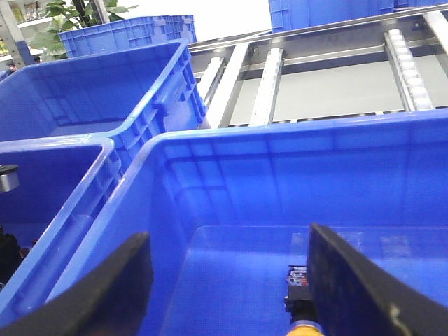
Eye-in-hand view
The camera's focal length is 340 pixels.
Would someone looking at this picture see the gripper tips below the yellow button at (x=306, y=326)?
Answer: no
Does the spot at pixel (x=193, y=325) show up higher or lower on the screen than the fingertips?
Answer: lower
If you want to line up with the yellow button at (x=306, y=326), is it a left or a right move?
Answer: right
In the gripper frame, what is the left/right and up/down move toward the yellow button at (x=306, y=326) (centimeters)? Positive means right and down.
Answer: 7.8, 19.9
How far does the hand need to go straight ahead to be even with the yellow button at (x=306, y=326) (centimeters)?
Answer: 16.2
